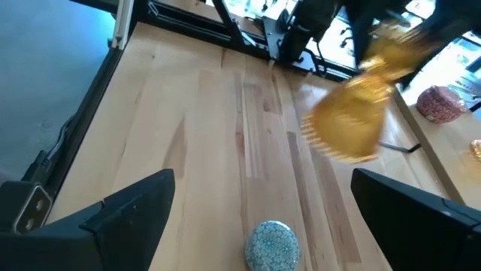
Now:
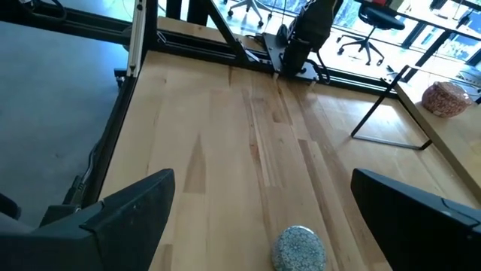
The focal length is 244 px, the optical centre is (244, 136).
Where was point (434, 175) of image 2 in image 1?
[419, 179]
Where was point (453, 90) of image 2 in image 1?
[449, 96]
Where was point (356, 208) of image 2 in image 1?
[337, 206]
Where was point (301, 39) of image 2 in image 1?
[302, 26]
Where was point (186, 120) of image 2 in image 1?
[171, 100]
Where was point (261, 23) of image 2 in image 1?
[265, 7]
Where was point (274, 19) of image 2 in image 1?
[279, 3]
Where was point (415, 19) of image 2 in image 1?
[421, 19]
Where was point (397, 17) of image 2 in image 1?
[404, 15]
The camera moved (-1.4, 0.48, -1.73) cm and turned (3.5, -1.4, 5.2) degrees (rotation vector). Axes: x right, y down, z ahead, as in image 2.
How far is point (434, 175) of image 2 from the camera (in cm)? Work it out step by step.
Match in image 1: (419, 179)
Lens distortion: small
With the camera's turn undone = (419, 179) rotated by (-3.5, 1.4, -5.2) degrees = (434, 179)
Disparity in y = 179 - 175 = 4 px, too small to triangulate
Depth ≈ 53.3 cm
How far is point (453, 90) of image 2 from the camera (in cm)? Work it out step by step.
Match in image 1: (449, 96)
Lens distortion: small
With the camera's turn undone = (449, 96) rotated by (-3.5, 1.4, -5.2) degrees = (453, 92)
Disparity in y = 92 - 90 = 2 px, too small to triangulate
Depth ≈ 38.2 cm
